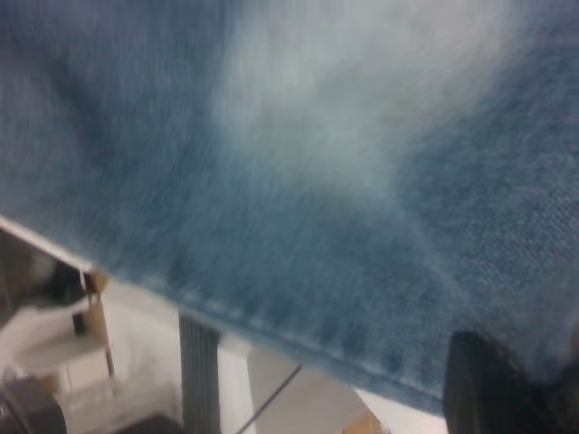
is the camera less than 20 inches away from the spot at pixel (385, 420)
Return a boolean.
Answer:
True
